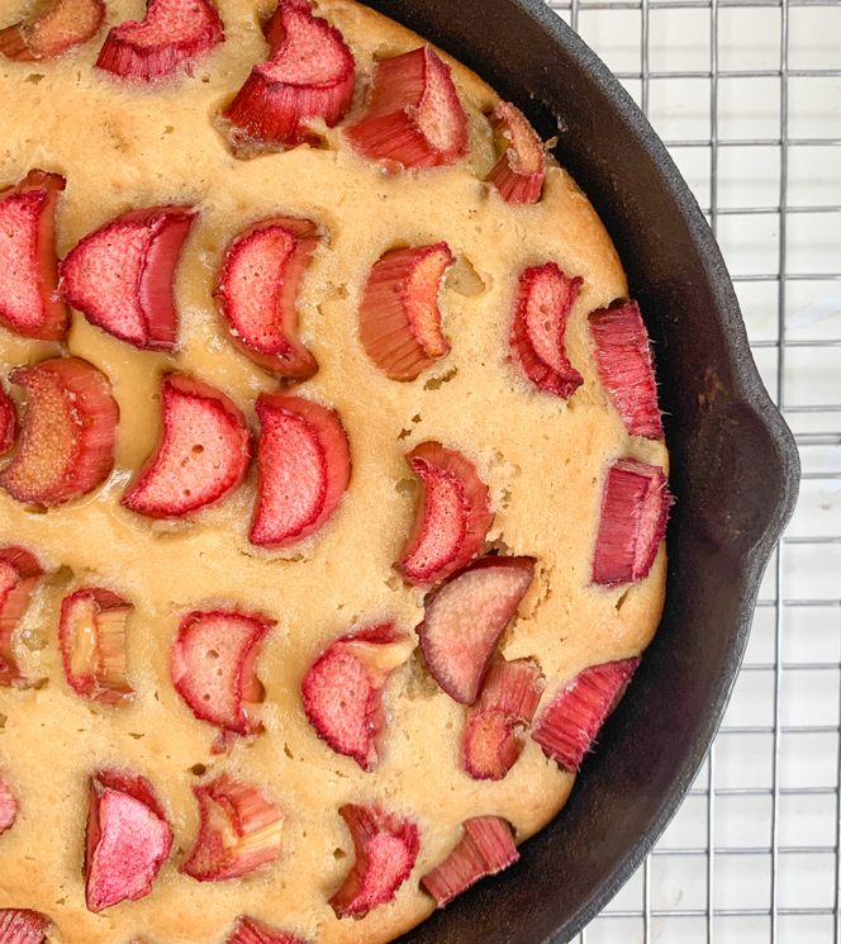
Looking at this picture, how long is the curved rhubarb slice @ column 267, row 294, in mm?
Roughly 31 millimeters at its longest.
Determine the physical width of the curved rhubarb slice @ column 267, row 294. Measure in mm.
17 millimeters or so.
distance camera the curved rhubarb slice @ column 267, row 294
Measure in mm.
Somewhere near 299 millimeters.
